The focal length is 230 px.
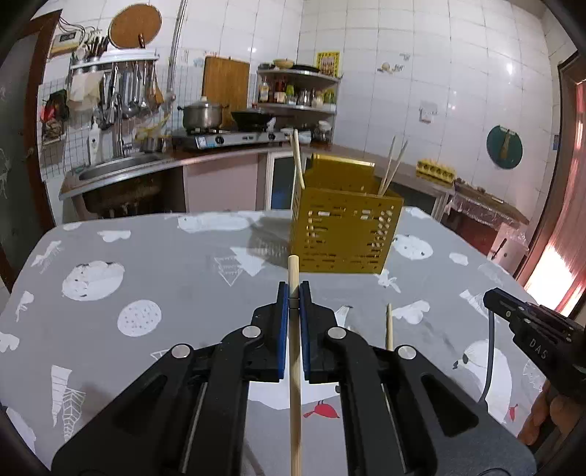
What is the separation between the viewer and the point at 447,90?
47.23 inches

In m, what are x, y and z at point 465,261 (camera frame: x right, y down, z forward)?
(0.403, 0.065, 0.413)

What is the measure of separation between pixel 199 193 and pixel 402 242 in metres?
1.030

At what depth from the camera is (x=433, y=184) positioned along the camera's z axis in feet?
3.633

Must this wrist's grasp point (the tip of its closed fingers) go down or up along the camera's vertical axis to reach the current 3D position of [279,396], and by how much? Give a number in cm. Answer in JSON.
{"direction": "down", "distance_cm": 11.6}

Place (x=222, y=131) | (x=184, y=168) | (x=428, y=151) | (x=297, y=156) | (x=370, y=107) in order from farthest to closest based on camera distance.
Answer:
1. (x=370, y=107)
2. (x=428, y=151)
3. (x=222, y=131)
4. (x=184, y=168)
5. (x=297, y=156)

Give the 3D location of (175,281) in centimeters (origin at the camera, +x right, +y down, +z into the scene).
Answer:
(-16.5, 6.7, 28.2)

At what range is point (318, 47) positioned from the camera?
1.690m

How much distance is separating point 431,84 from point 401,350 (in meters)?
2.026

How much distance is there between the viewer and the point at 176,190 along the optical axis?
104.8cm

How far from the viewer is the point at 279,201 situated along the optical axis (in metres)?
1.680

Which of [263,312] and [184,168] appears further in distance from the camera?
[184,168]

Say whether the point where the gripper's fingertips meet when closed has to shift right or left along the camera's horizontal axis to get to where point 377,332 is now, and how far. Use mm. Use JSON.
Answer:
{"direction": "right", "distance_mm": 105}

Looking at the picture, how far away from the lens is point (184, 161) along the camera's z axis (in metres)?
0.940

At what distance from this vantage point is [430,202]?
116.8 cm

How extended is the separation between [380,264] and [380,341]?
14.3cm

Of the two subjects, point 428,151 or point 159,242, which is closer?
point 159,242

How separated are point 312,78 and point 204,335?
2.117 meters

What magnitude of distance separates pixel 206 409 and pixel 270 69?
2114mm

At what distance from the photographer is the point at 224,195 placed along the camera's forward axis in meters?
1.296

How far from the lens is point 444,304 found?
292 mm

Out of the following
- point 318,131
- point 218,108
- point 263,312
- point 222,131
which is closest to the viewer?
point 263,312

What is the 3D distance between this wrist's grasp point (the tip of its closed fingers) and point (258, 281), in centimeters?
19.0

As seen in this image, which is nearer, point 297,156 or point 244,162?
point 297,156

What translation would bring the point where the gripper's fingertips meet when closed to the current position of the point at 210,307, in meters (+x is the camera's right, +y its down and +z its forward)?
(-0.101, 0.056, 0.126)

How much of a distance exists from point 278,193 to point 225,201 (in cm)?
45.4

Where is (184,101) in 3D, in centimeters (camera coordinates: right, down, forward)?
(-76.7, -93.1, 127.2)
